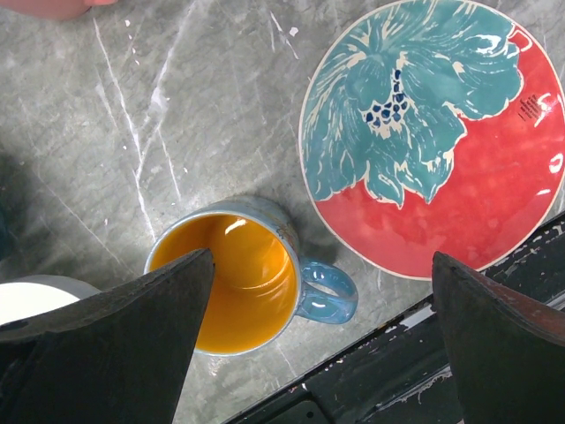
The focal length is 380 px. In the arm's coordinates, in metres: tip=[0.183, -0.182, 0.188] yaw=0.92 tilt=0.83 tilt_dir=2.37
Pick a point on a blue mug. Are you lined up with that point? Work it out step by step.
Blue mug: at (247, 318)
Spot straight below the gripper: (302, 220)
Gap right in the picture ≈ -0.038 m
Gap up in the picture ≈ -0.057 m
Picture right, in the arm's axes = (cos(yaw), sin(yaw)) = (cos(0.92), sin(0.92)) = (0.606, 0.796)
Picture up, in the arm's axes = (-sin(yaw), cos(yaw)) = (-0.796, 0.606)
Move = gap right × picture right + gap up × picture up = -0.038 × (0.606, 0.796) + (-0.057) × (-0.796, 0.606) = (0.022, -0.065) m
Target = tip + move = (0.183, -0.182) + (0.022, -0.065) = (0.205, -0.247) m
Length of the move = √(0.022² + (-0.065)²) = 0.069 m
Lined up (within 0.02 m)? 0.069 ≥ 0.02, so no
